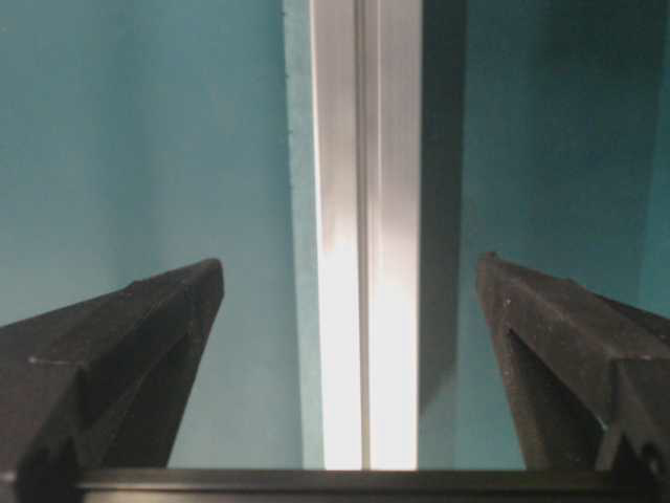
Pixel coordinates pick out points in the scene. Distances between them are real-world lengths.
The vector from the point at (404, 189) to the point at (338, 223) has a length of 2.1 centimeters.
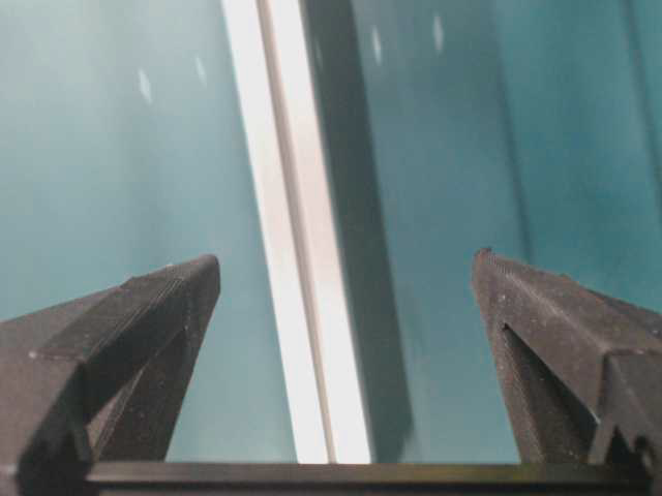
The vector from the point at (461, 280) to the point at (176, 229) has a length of 14.0 centimeters.
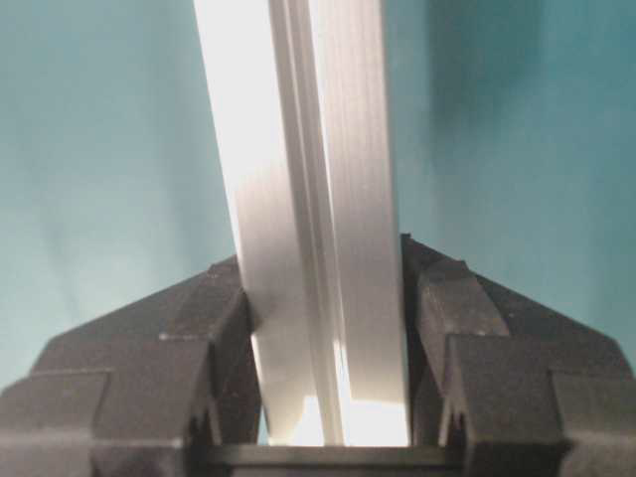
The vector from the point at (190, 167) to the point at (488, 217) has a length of 15.9 centimeters.
